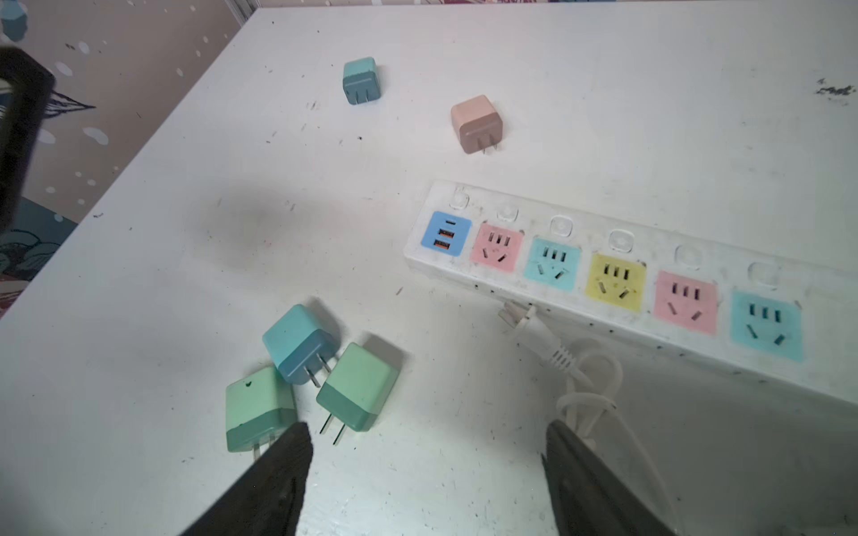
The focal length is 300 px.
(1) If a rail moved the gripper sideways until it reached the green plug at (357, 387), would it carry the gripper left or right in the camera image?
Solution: Left.
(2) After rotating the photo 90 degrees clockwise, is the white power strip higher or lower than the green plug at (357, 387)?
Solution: Lower.
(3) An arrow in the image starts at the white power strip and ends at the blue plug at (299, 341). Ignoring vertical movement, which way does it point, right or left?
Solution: Left.
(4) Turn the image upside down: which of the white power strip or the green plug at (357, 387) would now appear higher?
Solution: The green plug.
